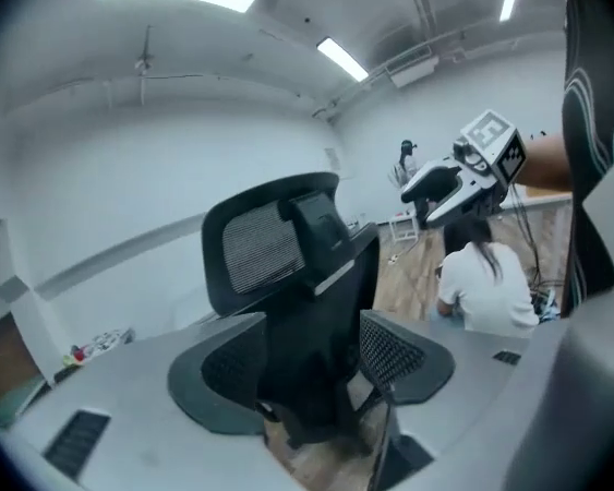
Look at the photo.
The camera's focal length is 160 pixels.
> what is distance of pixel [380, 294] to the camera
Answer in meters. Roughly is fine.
About 1.64 m
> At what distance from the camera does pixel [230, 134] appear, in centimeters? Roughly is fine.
About 179 cm
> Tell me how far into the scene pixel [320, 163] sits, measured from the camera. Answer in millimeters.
About 3039 mm
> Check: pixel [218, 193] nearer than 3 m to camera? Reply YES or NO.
YES
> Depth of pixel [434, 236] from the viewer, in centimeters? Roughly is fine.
About 226 cm
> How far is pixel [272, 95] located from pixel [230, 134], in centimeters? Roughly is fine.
About 110 cm
